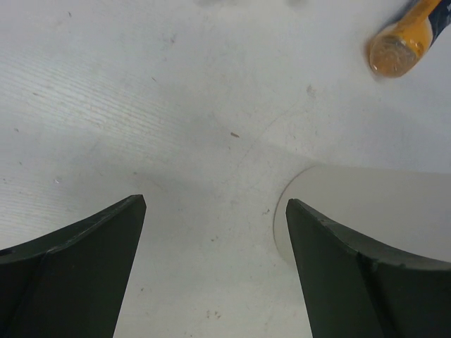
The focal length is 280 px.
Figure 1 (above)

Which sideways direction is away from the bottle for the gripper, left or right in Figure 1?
Left
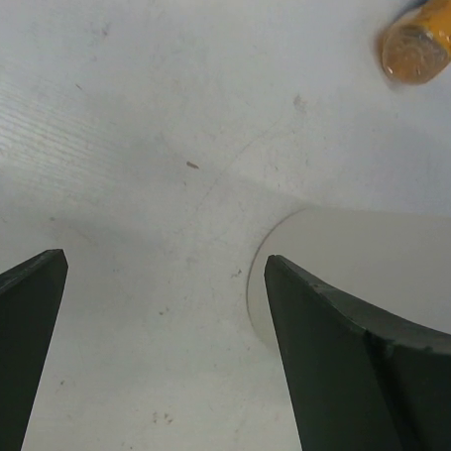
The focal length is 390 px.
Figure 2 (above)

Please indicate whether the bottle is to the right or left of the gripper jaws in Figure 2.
Right
